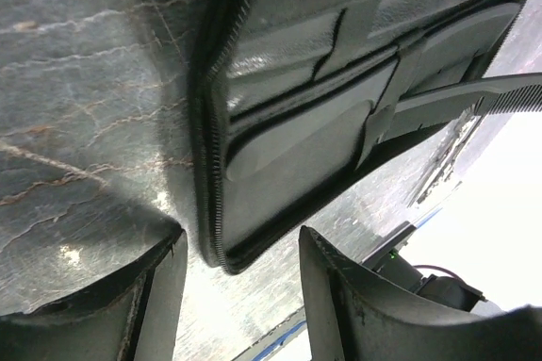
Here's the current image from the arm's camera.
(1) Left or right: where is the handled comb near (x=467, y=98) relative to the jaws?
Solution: Right.
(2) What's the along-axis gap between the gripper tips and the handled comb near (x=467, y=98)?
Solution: About 0.102 m.
